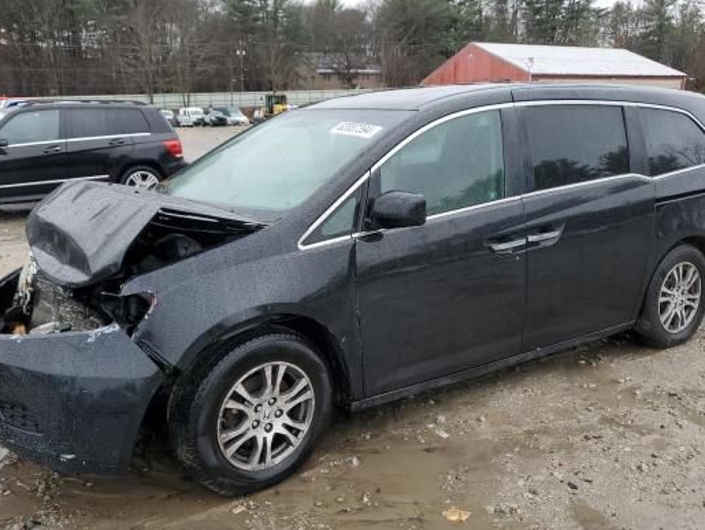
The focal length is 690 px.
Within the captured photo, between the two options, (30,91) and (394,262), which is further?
(30,91)

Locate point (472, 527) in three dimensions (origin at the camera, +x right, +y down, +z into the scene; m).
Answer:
(0.51, 1.11, 2.88)

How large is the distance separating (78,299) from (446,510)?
187 centimetres

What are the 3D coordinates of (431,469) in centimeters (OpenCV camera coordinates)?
(39, 99, 333)

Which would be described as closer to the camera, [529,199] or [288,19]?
[529,199]

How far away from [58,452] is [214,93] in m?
72.3

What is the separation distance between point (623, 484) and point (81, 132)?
910cm

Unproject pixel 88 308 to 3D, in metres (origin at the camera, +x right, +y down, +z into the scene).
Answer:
(-1.16, 0.19, 3.03)

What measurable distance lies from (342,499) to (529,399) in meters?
1.50

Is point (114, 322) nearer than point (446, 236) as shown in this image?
Yes

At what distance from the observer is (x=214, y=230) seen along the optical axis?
123 inches

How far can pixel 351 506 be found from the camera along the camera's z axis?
9.95ft

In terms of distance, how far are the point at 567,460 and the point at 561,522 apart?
52 centimetres

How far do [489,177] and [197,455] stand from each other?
2063mm

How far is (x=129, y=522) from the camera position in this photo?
2.95 meters

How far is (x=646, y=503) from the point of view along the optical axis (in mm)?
3047

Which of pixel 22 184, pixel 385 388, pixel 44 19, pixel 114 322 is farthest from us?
pixel 44 19

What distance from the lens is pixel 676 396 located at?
4.10 meters

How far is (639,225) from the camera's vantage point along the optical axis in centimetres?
428

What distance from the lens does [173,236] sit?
10.5ft

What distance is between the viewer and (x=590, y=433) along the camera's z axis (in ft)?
12.0

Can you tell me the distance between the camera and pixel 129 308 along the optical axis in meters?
2.89

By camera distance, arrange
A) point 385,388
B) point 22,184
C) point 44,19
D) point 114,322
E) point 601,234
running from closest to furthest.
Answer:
1. point 114,322
2. point 385,388
3. point 601,234
4. point 22,184
5. point 44,19
